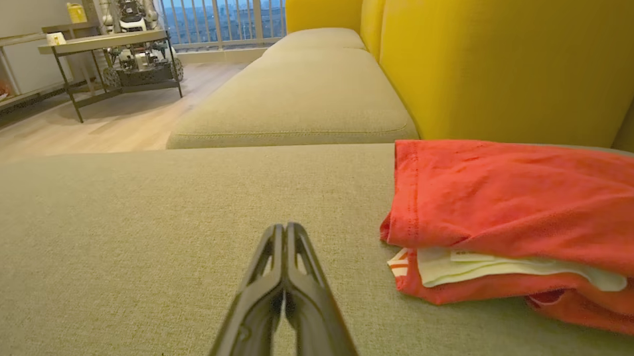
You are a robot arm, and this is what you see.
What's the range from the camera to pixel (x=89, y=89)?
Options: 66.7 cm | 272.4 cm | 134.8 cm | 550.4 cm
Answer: 272.4 cm
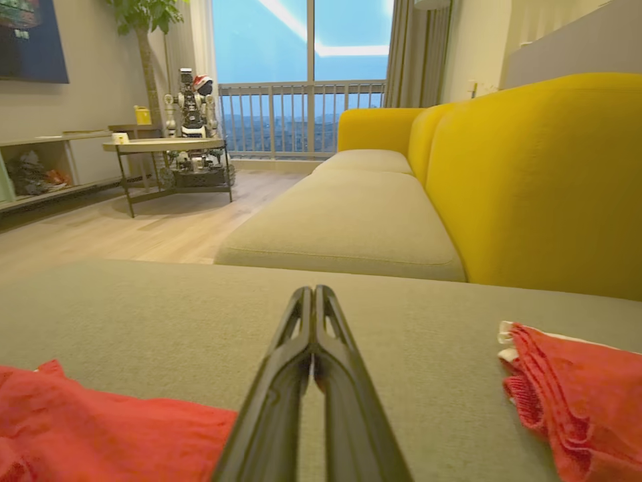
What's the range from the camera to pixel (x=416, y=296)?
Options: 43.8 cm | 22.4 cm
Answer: 43.8 cm
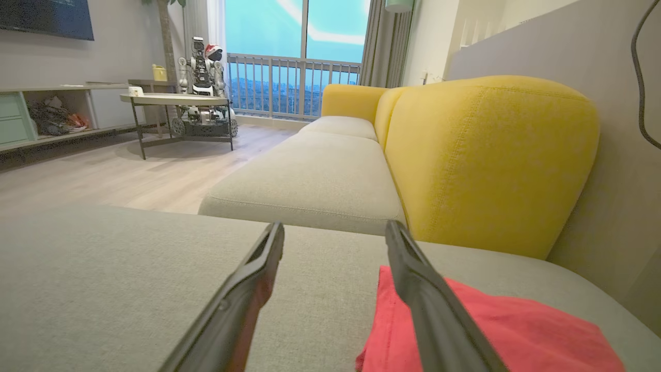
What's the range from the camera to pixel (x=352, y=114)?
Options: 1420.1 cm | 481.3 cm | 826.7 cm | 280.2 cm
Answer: 280.2 cm
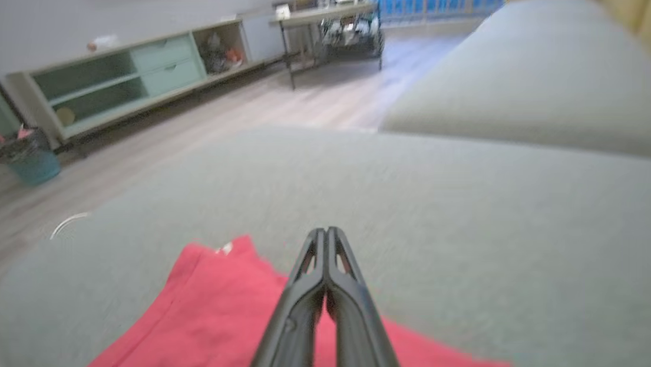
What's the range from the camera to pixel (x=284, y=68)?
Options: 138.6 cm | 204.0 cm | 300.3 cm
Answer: 300.3 cm
